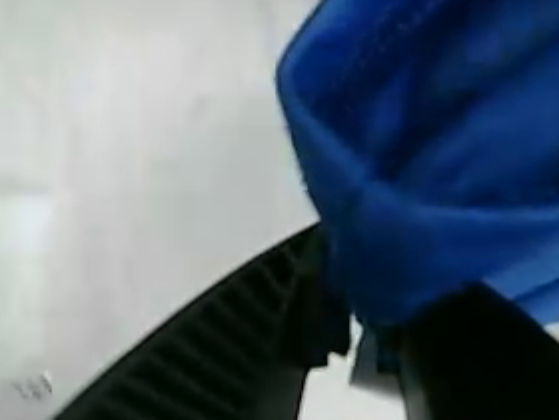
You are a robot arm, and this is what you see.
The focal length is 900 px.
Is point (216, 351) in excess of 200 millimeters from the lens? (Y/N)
N

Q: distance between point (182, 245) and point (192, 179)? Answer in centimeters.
About 2.0 centimeters apart.

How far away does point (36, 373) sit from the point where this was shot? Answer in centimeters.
It's roughly 28.7 centimeters from the lens.

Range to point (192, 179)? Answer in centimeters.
Roughly 26.6 centimeters from the viewpoint.

